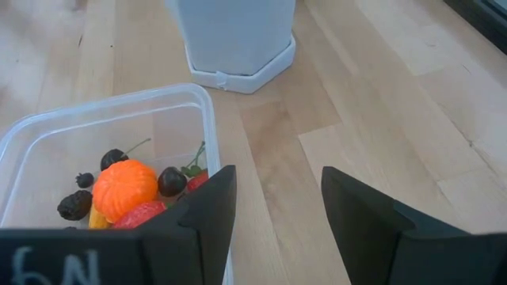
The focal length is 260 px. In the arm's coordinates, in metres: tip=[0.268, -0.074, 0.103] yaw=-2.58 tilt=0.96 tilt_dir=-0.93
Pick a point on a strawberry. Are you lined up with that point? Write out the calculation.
Strawberry: at (148, 209)
Spot straight below the gripper: (281, 246)
Gap right in the picture ≈ -0.092 m
Gap up in the picture ≈ 0.017 m
Picture right, in the arm's axes = (cos(yaw), sin(yaw)) = (cos(-2.58), sin(-2.58)) = (-0.846, -0.533)
Picture up, in the arm's axes = (-sin(yaw), cos(yaw)) = (0.533, -0.846)
Move = gap right × picture right + gap up × picture up = -0.092 × (-0.846, -0.533) + 0.017 × (0.533, -0.846) = (0.087, 0.035) m
Target = tip + move = (0.268, -0.074) + (0.087, 0.035) = (0.355, -0.039) m
Distance to move = √(0.087² + 0.035²) = 0.094 m
Lined up (within 0.02 m)? 0.094 ≥ 0.02, so no
